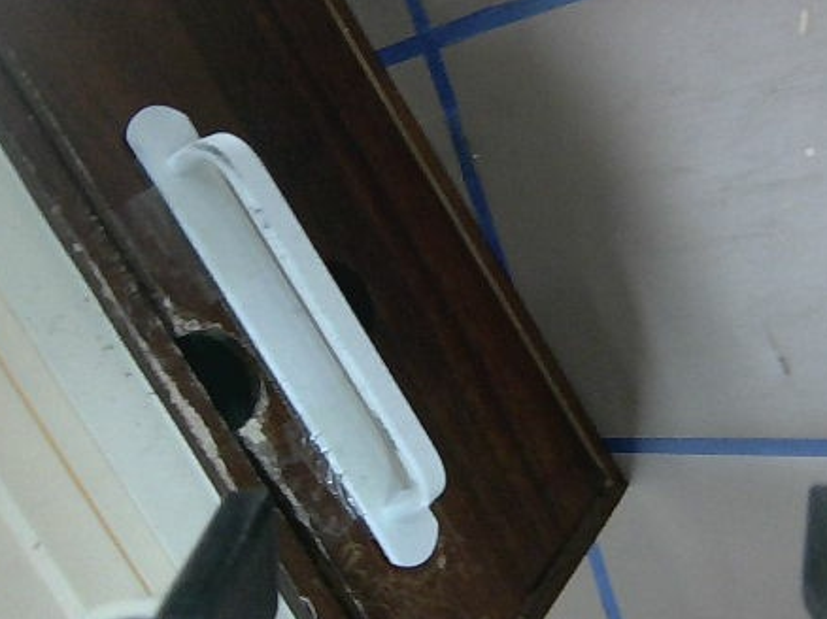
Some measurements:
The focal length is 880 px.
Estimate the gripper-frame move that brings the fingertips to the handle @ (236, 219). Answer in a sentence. The gripper should go 4.1 in left, 1.0 in up and 7.0 in forward.
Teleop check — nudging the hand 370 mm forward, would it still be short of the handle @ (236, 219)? no
